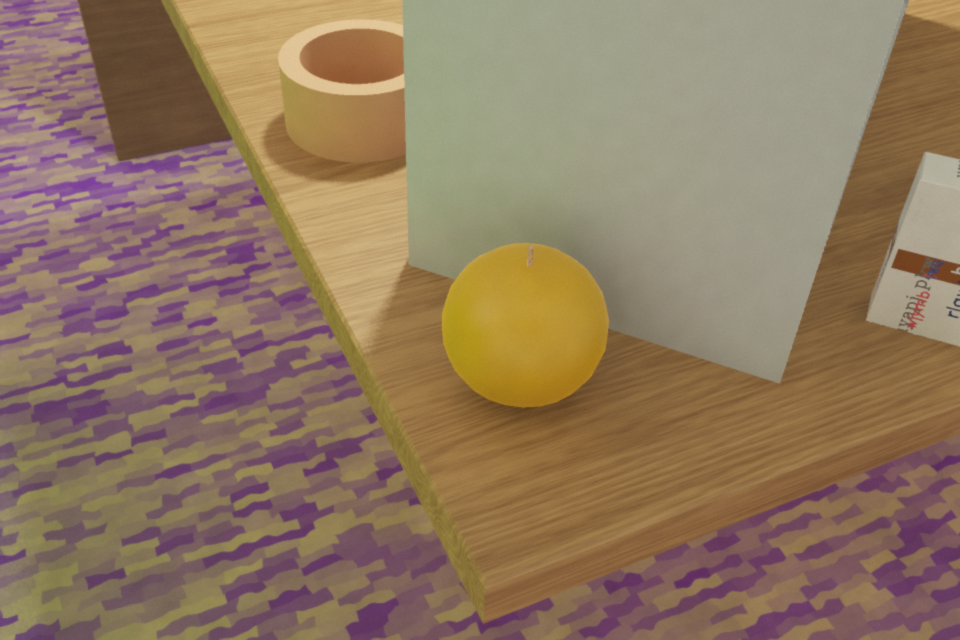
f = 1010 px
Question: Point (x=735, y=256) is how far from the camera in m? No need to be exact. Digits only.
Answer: 0.47

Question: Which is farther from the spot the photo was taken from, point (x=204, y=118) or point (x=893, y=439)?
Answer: point (x=204, y=118)

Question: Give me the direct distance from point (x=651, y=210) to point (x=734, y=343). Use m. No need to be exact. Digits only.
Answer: 0.08

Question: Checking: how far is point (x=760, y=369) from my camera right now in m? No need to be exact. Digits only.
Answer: 0.50

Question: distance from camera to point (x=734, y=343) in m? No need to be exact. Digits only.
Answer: 0.50

